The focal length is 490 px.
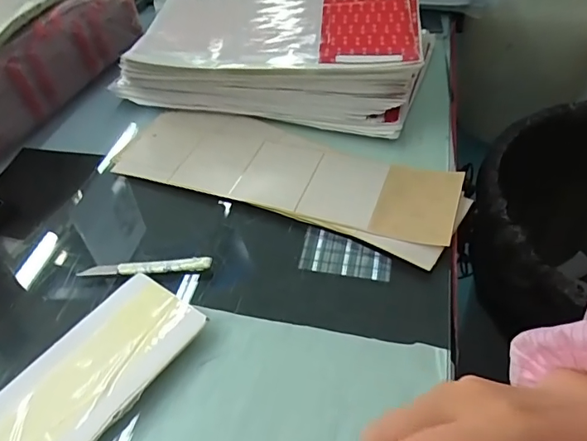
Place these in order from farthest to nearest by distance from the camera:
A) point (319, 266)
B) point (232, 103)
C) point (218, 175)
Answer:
point (232, 103) → point (218, 175) → point (319, 266)

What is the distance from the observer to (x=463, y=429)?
0.20 meters

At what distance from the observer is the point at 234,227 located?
0.44m

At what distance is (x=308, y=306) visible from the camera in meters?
0.38

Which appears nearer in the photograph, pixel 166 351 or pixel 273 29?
pixel 166 351

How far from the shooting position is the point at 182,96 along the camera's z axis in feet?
1.81

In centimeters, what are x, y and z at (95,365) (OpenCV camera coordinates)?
(-13.9, 10.2, 34.2)

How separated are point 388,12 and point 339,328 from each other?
0.39 metres

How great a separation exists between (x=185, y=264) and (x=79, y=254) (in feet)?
3.99

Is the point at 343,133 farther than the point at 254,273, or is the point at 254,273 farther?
the point at 343,133

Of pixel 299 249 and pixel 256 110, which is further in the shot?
pixel 256 110

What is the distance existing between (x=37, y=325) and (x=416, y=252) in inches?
17.25

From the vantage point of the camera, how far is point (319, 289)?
38.6cm

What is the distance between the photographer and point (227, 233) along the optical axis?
43.5 cm

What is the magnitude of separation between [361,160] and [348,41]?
0.14 meters

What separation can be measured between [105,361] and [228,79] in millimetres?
304

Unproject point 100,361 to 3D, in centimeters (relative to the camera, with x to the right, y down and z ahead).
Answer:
(-13.6, 9.9, 34.4)

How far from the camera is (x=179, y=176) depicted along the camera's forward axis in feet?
1.61

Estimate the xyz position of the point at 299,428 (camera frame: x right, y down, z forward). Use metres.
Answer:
(0.004, 0.132, 0.315)

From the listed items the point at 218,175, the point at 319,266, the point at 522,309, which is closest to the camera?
the point at 319,266

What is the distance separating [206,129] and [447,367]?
351 mm

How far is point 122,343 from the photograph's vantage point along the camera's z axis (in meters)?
0.35

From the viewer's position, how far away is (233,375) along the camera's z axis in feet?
1.13
